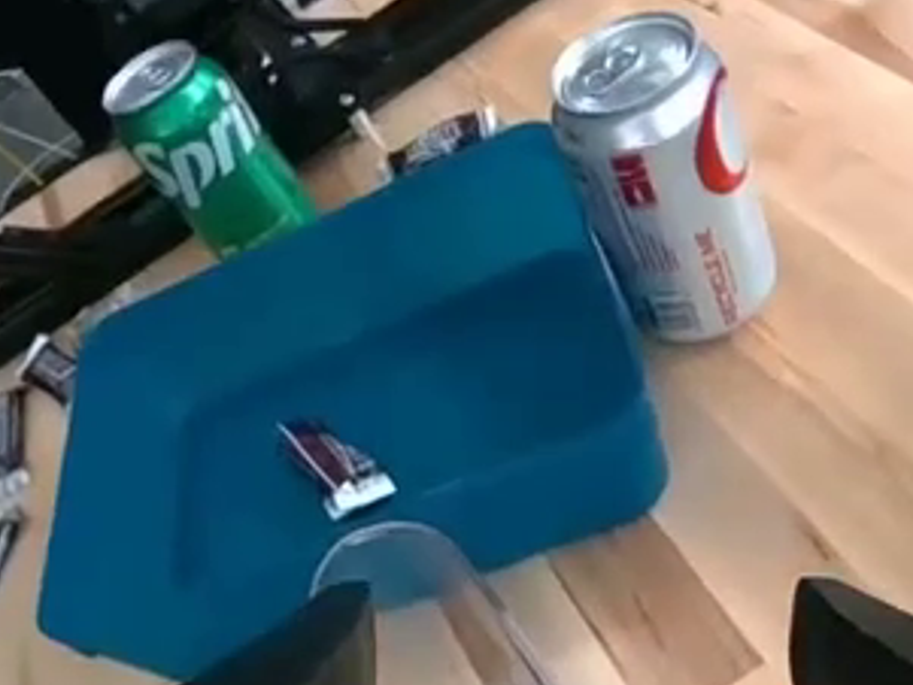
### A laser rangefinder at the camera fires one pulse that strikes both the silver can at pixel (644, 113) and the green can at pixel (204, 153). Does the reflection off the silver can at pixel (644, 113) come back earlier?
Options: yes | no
yes

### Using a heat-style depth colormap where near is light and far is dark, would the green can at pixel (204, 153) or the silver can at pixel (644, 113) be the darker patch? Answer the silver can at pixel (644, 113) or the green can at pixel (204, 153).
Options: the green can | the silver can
the green can

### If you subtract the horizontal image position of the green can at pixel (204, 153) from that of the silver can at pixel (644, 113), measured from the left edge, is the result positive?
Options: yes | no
yes

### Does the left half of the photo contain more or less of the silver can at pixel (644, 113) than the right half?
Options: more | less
less

